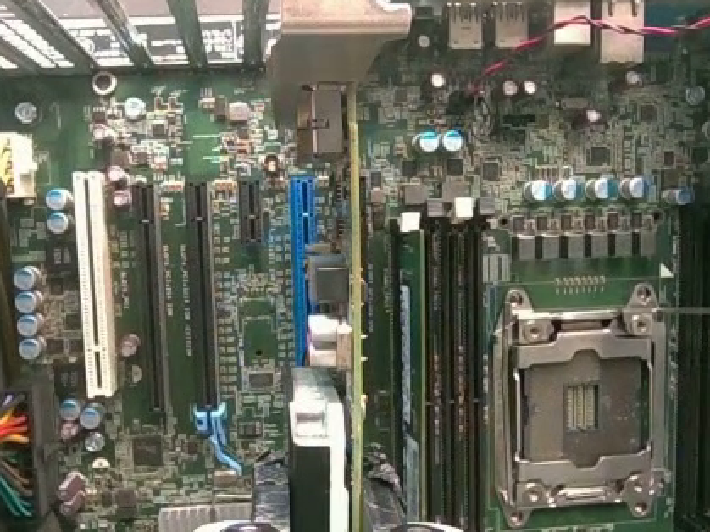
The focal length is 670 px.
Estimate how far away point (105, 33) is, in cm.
21.3
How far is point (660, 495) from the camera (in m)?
0.285
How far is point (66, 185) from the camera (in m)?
0.258
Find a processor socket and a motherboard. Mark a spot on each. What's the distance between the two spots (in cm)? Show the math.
Processor socket: pixel (575, 373), depth ≈ 27.7 cm
Motherboard: pixel (534, 212), depth ≈ 27.2 cm
Difference across the image ≈ 6.9 cm
Depth difference = 27.7 - 27.2 = 0.5 cm
Straight-line distance = sqrt(difference across the image^2 + depth difference^2) = sqrt(6.9^2 + 0.5^2) = 6.9 cm
